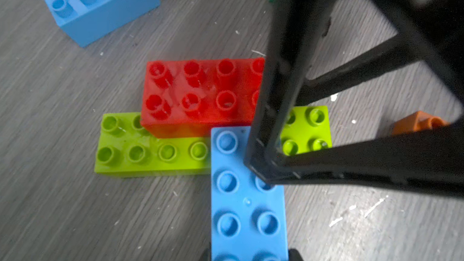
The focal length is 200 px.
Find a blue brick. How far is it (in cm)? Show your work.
Pixel: (247, 212)
Edges: (211, 209), (285, 208)
Span in the image = √((285 - 211)² + (209 - 208)²) = 74 px
Actual span ≈ 3.1 cm
Depth = focal length × actual span / span in the image = 200 × 3.1 / 74 = 8.4 cm
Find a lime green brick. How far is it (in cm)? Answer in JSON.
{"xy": [146, 159], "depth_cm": 10.3}
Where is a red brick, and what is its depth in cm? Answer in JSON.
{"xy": [203, 95], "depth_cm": 9.7}
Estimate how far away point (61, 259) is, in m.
0.113
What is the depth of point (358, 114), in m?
0.136
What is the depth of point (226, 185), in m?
0.087
